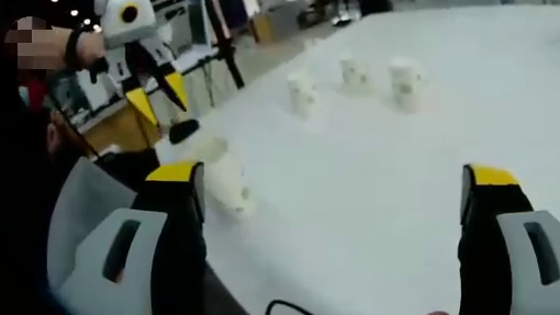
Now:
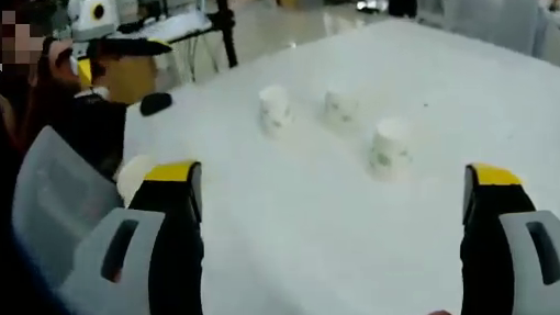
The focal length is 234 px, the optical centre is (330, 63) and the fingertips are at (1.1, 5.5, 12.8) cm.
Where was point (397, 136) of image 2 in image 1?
[411, 64]
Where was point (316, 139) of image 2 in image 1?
[344, 105]
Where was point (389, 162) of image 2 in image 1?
[411, 90]
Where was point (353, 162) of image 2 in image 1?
[379, 108]
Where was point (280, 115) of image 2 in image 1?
[310, 91]
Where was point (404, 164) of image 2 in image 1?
[423, 87]
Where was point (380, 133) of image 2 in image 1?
[396, 66]
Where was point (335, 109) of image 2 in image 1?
[353, 72]
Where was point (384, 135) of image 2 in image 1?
[401, 66]
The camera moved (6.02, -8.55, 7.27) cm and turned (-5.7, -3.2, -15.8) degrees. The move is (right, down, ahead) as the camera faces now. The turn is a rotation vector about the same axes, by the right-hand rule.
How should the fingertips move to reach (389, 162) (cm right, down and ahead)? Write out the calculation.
Same point in image 1: (411, 90)
Lens distortion: too large to triangulate
Estimated depth ≈ 27.7 cm
Right of the camera ≈ 7.6 cm
Down from the camera ≈ 12.9 cm
From the fingertips = (right, down, depth) - fingertips = (7.6, 12.9, 27.7) - (1.1, 5.5, 12.8) = (6.5, 7.4, 14.9) cm
If I closed now, would that point be between the fingertips? no
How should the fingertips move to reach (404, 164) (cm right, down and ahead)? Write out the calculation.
Same point in image 1: (423, 87)
Lens distortion: too large to triangulate
Estimated depth ≈ 27.9 cm
Right of the camera ≈ 9.8 cm
Down from the camera ≈ 13.3 cm
From the fingertips = (right, down, depth) - fingertips = (9.8, 13.3, 27.9) - (1.1, 5.5, 12.8) = (8.7, 7.8, 15.1) cm
If I closed now, would that point be between the fingertips? no
